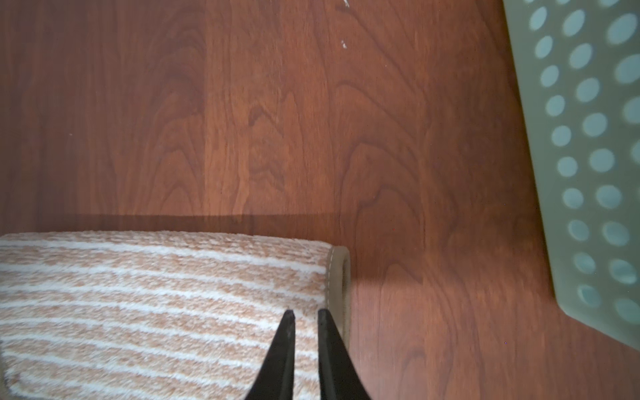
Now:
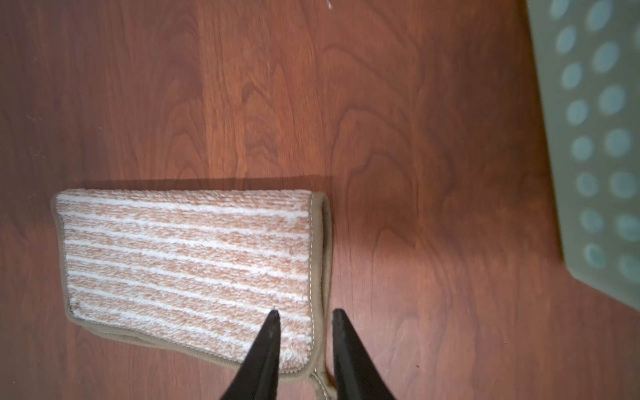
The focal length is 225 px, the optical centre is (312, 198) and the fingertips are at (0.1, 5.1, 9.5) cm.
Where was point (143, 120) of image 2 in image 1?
[129, 131]
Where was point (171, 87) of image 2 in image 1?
[168, 100]
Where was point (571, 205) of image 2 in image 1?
[562, 247]
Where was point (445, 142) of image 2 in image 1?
[449, 183]
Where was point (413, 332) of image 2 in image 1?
[420, 372]
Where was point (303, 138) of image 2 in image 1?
[313, 167]
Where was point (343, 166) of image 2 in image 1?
[352, 198]
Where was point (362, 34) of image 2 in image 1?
[374, 75]
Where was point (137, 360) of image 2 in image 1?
out of view
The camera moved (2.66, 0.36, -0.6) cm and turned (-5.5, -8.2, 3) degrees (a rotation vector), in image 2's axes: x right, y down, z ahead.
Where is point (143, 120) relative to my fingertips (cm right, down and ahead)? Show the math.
In image 1: (129, 131)
Lens distortion: small
Corrected for the turn = (129, 131) rotated by (5.5, 8.2, -3) degrees = (169, 123)
Shift in x = 169 - 143 = 26 px
Pixels from centre = 169 - 312 = -143 px
Depth = (focal length * move right - pixels from centre * move ahead) / shift = (225 * 2.66 - (-143) * (-0.6)) / 26 = (598.5 - 85.8) / 26 = 512.7 / 26 = 19.7 cm
Right of the camera ≈ -14.9 cm
Down from the camera ≈ -6.3 cm
From the fingertips = (right, down, depth) - fingertips = (-14.9, -6.3, 19.7) - (0.1, 5.1, 9.5) = (-15.0, -11.4, 10.2) cm
Between the fingers? no
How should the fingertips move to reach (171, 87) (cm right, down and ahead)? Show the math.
In image 1: (168, 100)
Lens distortion: small
Corrected for the turn = (168, 100) rotated by (5.5, 8.2, -3) degrees = (200, 89)
Shift in x = 200 - 171 = 29 px
Pixels from centre = 200 - 312 = -112 px
Depth = (focal length * move right - pixels from centre * move ahead) / shift = (225 * 2.66 - (-112) * (-0.6)) / 29 = (598.5 - 67.2) / 29 = 531.3 / 29 = 18.3 cm
Right of the camera ≈ -11.5 cm
Down from the camera ≈ -8.4 cm
From the fingertips = (right, down, depth) - fingertips = (-11.5, -8.4, 18.3) - (0.1, 5.1, 9.5) = (-11.6, -13.5, 8.8) cm
Between the fingers? no
